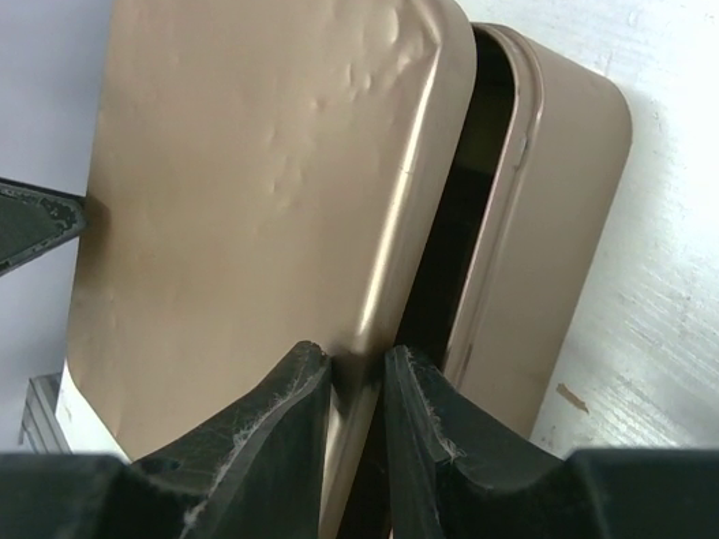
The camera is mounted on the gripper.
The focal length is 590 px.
[INFO] the spot at pixel (107, 232) vs the spot at pixel (557, 38) nearer camera: the spot at pixel (557, 38)
[INFO] the spot at pixel (716, 52) vs the spot at pixel (154, 360) nearer camera: the spot at pixel (716, 52)
[INFO] depth of the spot at pixel (614, 128): 166 millimetres
